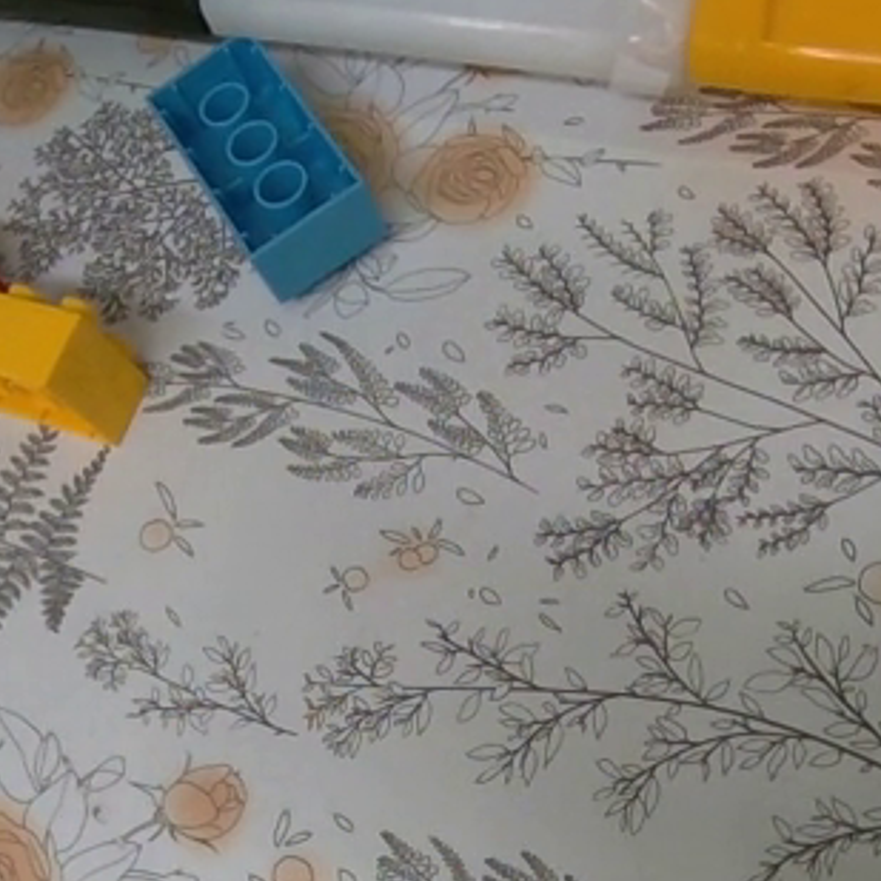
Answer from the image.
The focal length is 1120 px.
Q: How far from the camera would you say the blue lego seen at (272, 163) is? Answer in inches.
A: 10.4 in.
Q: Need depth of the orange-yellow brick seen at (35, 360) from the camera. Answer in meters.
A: 0.247 m.
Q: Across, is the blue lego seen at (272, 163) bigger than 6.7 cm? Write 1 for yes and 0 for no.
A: 0
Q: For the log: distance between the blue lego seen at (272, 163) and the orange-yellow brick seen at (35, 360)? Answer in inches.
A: 2.9 in.
